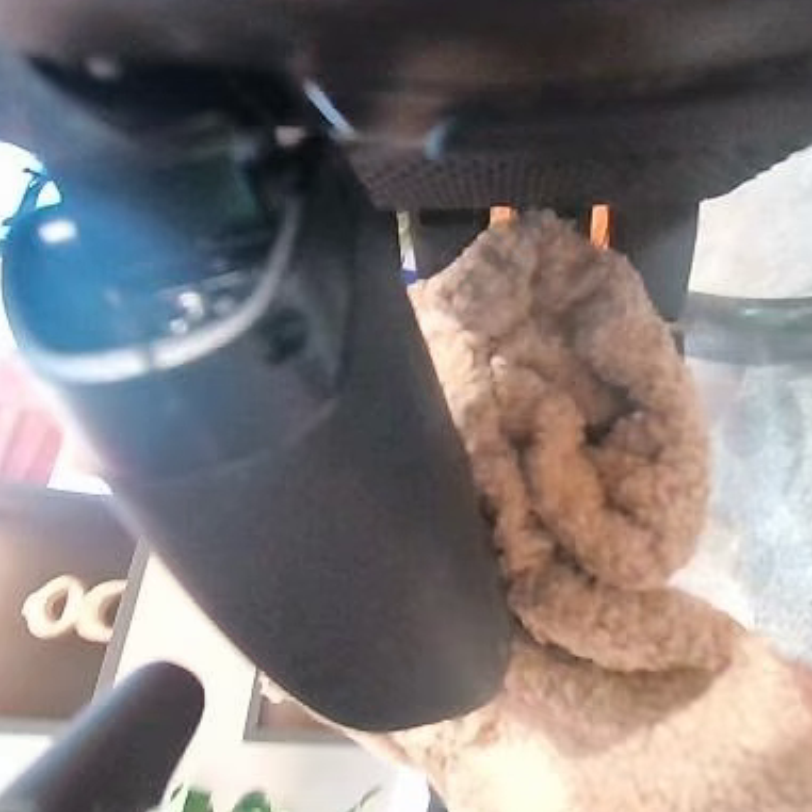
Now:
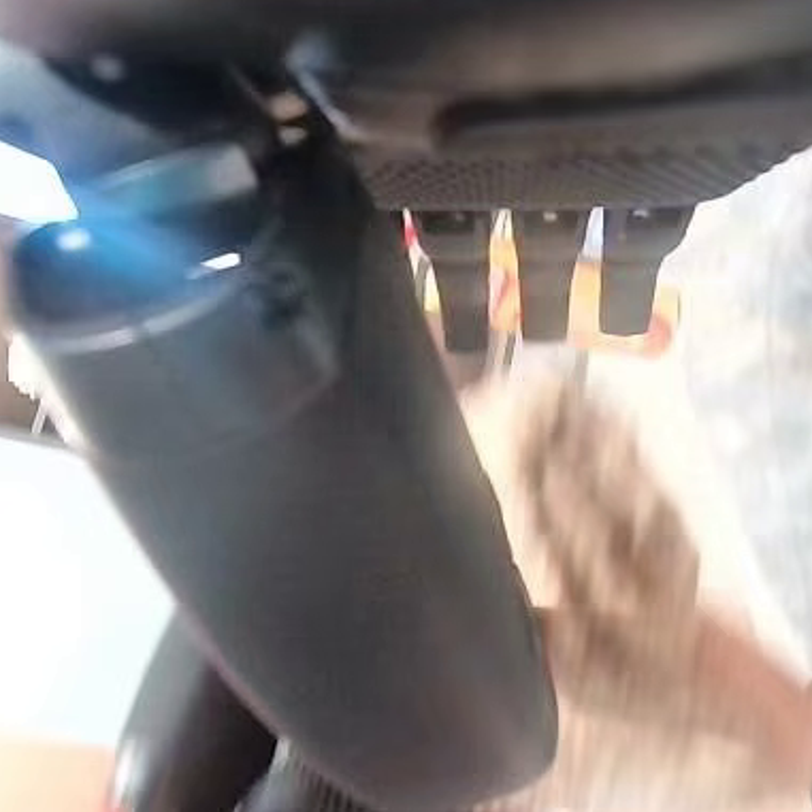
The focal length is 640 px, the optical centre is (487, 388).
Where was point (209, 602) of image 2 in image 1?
on the gripper
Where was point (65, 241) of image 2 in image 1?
on the gripper
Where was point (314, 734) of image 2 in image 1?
on the gripper
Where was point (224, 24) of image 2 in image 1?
on the gripper
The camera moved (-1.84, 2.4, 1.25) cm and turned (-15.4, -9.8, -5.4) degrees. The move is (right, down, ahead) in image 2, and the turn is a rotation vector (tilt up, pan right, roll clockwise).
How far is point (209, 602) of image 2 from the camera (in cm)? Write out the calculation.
Match in image 1: it moves with the camera, so can't triangulate
Estimated depth ≈ 6.6 cm
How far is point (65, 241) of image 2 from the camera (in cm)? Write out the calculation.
Match in image 1: it moves with the camera, so can't triangulate
Estimated depth ≈ 5.1 cm
